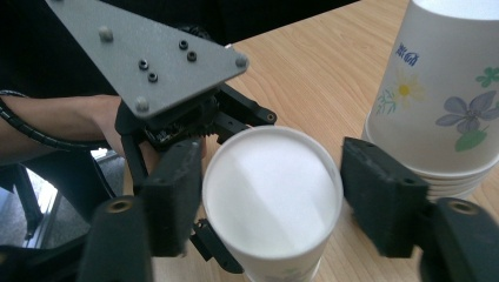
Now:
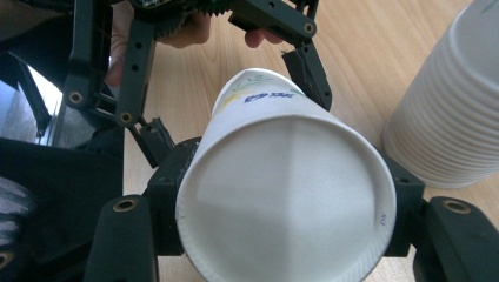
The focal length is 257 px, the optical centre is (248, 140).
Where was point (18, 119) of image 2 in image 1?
[7, 222]
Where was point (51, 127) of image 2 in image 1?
[41, 226]
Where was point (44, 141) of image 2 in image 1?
[32, 243]
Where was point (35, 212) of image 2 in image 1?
out of view
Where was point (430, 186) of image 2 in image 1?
hidden
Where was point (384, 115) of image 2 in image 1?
hidden
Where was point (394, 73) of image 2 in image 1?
hidden
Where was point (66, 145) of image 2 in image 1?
[56, 243]
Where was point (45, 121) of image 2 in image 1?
[36, 221]
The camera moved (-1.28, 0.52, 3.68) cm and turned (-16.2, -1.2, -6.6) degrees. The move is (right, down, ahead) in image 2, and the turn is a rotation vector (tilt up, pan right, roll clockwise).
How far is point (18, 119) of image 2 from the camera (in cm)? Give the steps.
Same point in image 1: (7, 222)
Lens distortion: small
Corrected for the turn = (7, 222) rotated by (16.2, 1.2, 6.6) degrees = (21, 120)
Shift in x = 21 − 18 = 3 px, too small to triangulate
Depth by eye ≈ 114.2 cm
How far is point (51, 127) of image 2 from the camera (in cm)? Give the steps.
Same point in image 1: (41, 226)
Lens distortion: small
Corrected for the turn = (41, 226) rotated by (16.2, 1.2, 6.6) degrees = (53, 127)
Shift in x = 53 − 51 = 2 px, too small to triangulate
Depth by eye ≈ 109.2 cm
